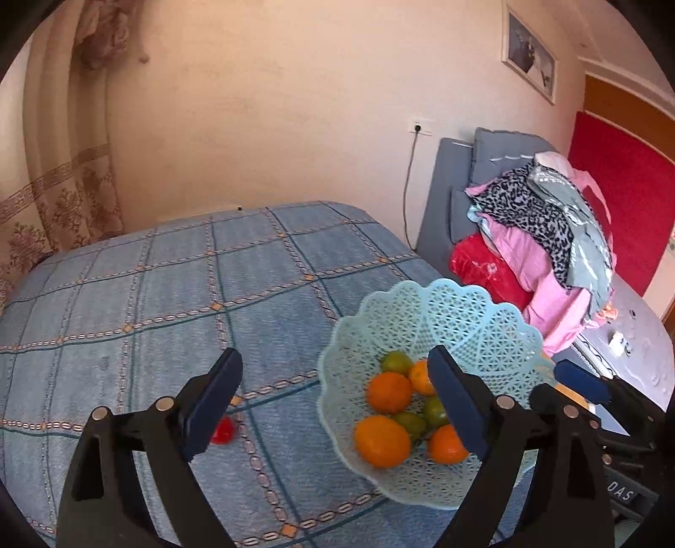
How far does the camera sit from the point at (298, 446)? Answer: 17.3 centimeters
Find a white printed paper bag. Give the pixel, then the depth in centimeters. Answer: No white printed paper bag in view, so I can't say.
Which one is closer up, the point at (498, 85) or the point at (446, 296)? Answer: The point at (446, 296)
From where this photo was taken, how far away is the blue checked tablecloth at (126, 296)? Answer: 27.0 centimeters
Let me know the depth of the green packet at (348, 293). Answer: I don't see a green packet.
